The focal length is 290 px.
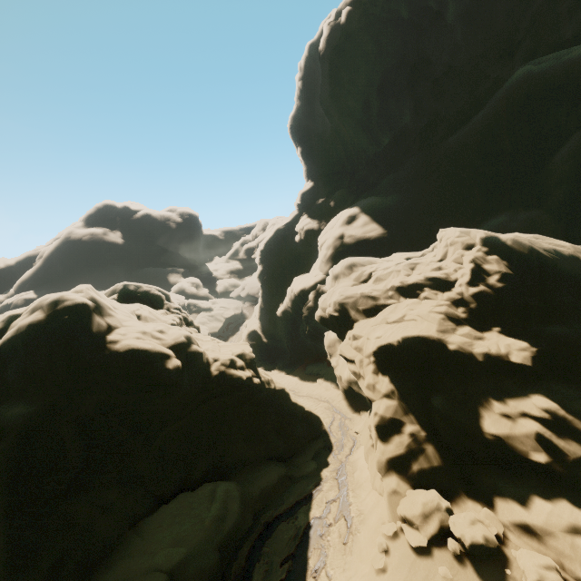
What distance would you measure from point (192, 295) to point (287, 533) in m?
62.4

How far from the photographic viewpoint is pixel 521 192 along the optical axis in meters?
23.9

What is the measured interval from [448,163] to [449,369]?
81.4 feet

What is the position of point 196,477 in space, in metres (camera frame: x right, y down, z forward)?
(-4.55, 9.08, 14.08)

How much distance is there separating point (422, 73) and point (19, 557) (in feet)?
148

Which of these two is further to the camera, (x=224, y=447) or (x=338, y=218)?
(x=338, y=218)

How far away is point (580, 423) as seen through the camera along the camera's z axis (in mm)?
10000

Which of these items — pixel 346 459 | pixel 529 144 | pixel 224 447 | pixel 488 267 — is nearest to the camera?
pixel 488 267

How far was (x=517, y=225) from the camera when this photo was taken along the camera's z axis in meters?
21.1

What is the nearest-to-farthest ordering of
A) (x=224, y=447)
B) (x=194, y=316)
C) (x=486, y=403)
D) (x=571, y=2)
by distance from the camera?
(x=486, y=403)
(x=224, y=447)
(x=571, y=2)
(x=194, y=316)

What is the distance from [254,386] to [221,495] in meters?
5.01

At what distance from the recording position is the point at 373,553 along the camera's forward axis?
32.3 ft

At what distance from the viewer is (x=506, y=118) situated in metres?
26.3

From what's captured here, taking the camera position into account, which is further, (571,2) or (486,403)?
(571,2)

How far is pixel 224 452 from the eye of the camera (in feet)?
49.5

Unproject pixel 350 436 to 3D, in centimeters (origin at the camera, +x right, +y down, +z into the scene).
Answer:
(412, 995, 1983)

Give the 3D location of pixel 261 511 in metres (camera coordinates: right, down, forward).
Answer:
(-1.29, 9.99, 13.13)

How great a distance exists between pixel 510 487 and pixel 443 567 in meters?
3.48

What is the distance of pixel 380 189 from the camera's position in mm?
34656

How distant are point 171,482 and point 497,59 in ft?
155

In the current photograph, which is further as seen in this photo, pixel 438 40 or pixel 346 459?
pixel 438 40

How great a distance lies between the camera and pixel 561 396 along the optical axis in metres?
10.8

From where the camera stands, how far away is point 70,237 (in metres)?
74.9
